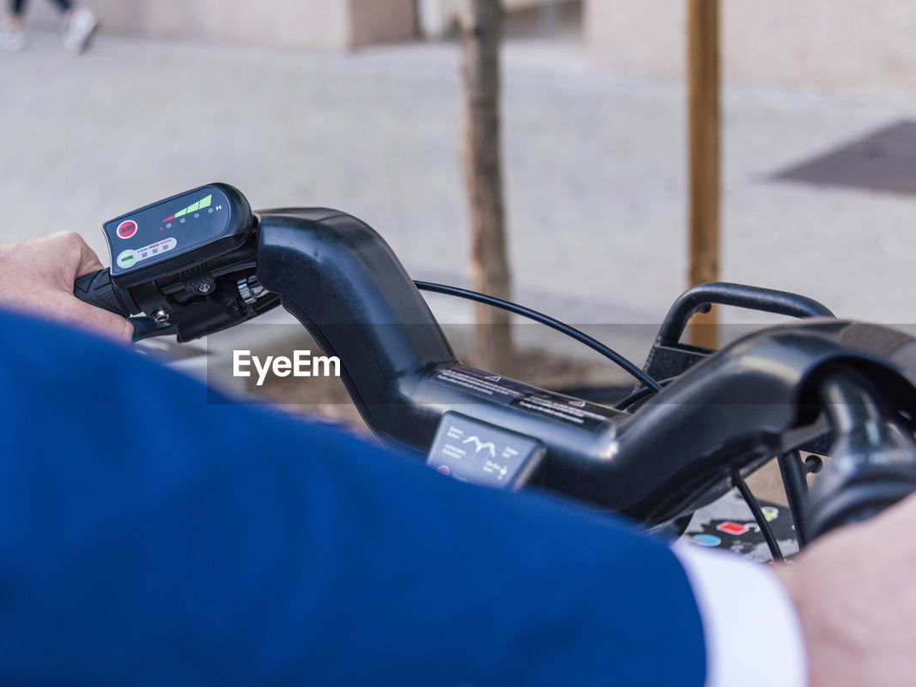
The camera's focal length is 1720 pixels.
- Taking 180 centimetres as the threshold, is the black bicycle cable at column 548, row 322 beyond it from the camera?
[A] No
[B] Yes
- A
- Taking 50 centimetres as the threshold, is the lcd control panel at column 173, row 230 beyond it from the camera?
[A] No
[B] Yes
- B
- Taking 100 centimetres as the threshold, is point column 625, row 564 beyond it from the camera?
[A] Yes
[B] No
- B
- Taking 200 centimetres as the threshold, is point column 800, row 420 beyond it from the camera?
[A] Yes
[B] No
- B
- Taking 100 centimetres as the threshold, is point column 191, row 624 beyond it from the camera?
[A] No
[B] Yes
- A
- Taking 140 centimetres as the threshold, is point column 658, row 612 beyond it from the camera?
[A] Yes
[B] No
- B
